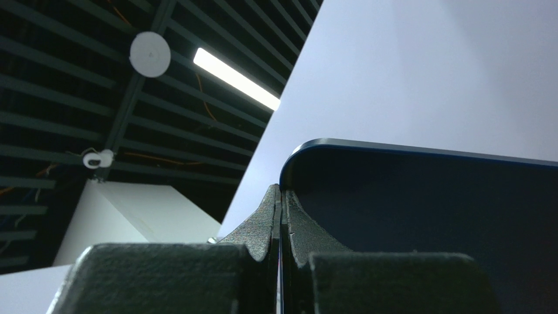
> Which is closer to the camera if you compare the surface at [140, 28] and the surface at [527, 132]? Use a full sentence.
In the depth comparison of the surface at [140, 28] and the surface at [527, 132], the closer one is the surface at [527, 132].
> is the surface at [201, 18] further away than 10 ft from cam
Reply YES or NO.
NO
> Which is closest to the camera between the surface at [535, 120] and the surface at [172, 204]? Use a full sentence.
Looking at the surface at [535, 120] and the surface at [172, 204], what sits nearer the lens is the surface at [535, 120].
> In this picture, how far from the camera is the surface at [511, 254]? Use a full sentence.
The surface at [511, 254] lies at roughly 0.5 ft from the camera.
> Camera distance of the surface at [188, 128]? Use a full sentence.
The surface at [188, 128] lies at roughly 7.6 ft from the camera.
